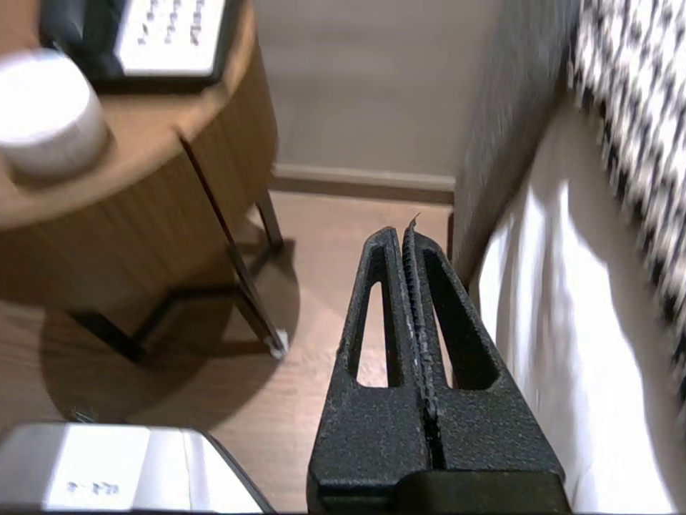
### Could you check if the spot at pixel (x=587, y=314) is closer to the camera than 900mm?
yes

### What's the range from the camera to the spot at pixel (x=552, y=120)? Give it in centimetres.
41.3

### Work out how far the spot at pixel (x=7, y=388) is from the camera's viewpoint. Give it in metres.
0.944

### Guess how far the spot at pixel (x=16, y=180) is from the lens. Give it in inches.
14.5

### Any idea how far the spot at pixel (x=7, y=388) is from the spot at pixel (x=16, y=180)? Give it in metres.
0.785

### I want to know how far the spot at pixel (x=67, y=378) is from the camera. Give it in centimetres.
94.9

